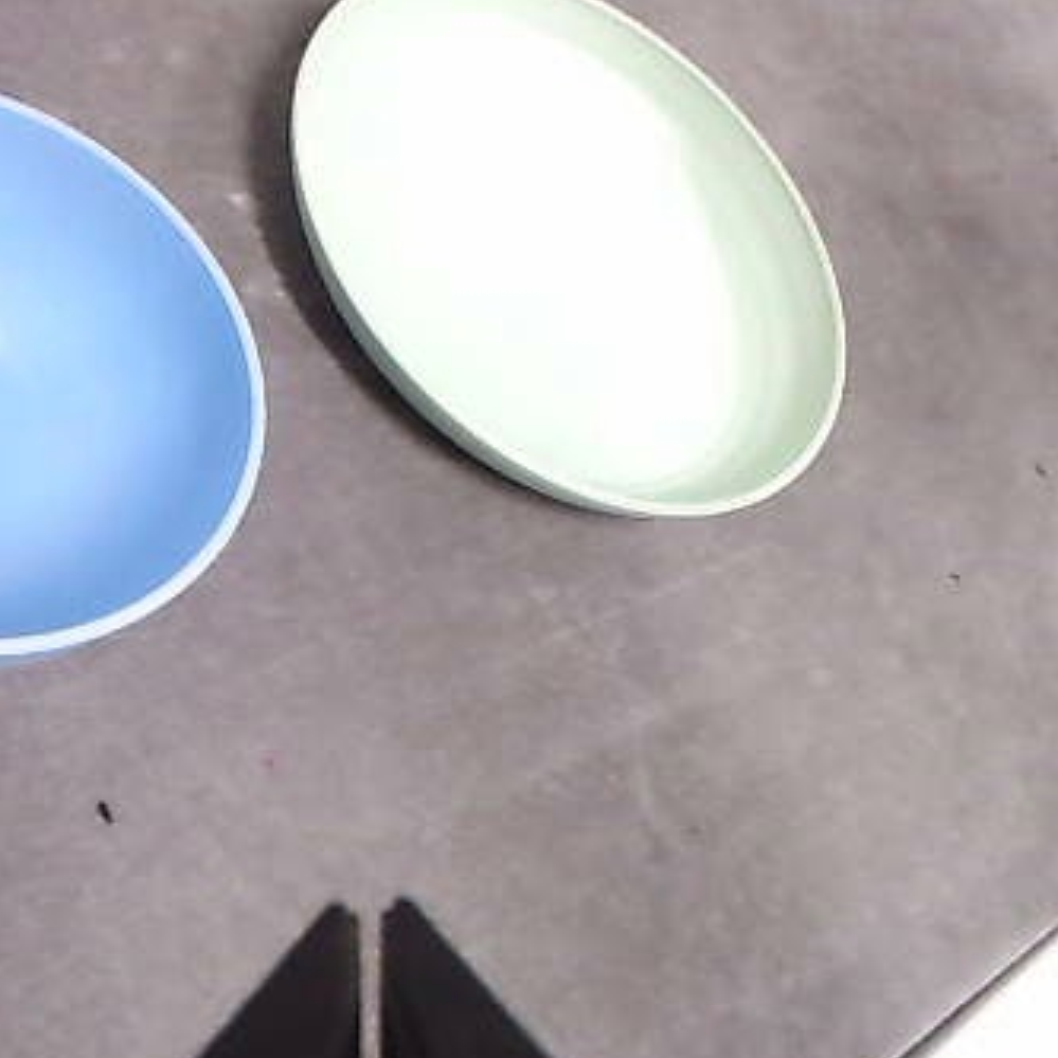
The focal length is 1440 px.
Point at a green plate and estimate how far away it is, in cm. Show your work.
Location: (557, 233)
Endpoints: (332, 11), (797, 476)
Size in pixels = √((797 − 332)² + (476 − 11)²) = 658 px
True size ≈ 20.0 cm
Distance from the camera = focal length × true size ÷ size in pixels = 1440 × 20.0 ÷ 658 = 43.8 cm
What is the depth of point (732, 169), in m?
0.50
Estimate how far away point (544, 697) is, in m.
0.40
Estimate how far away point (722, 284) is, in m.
0.49
